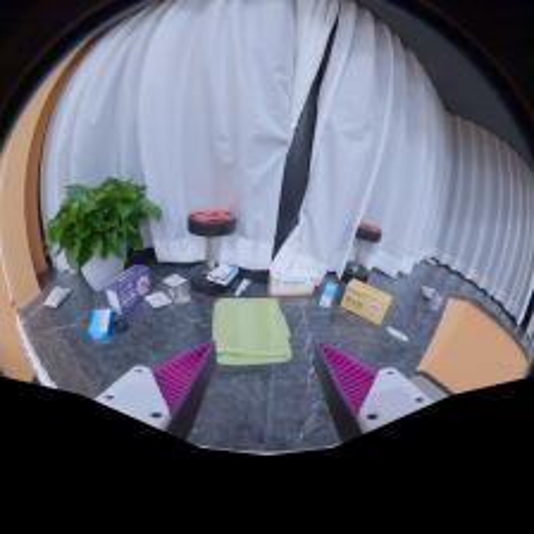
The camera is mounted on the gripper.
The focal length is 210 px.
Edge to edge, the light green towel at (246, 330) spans 192 mm.
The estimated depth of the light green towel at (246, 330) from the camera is 527 mm.
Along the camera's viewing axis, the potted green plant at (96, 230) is 450 mm out.
